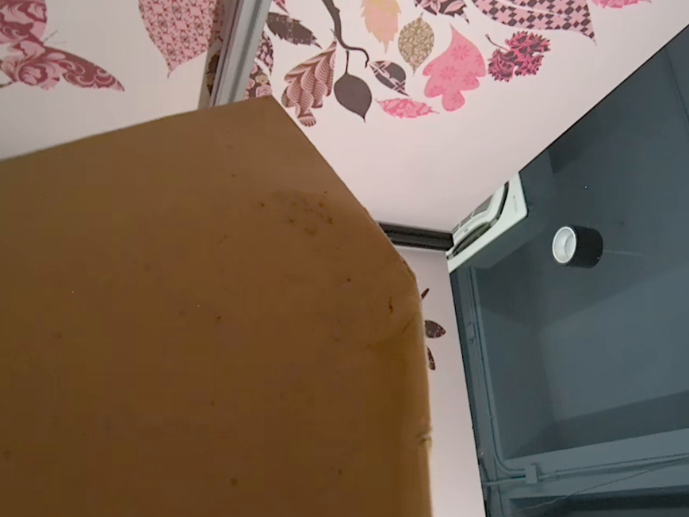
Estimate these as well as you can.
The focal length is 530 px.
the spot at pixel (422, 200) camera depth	1019 millimeters
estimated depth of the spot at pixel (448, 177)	957 millimeters
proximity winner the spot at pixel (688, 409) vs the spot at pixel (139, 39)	The spot at pixel (139, 39)
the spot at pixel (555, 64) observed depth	720 millimeters
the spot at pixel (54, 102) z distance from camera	753 millimeters
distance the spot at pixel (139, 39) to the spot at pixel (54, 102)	170 millimeters
